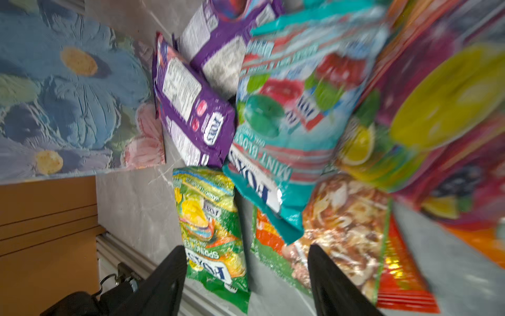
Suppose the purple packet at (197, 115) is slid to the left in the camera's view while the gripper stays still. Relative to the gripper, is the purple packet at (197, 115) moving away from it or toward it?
away from it

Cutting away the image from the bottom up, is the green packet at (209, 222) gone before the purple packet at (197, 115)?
yes

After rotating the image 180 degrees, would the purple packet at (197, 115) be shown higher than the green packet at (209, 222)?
no

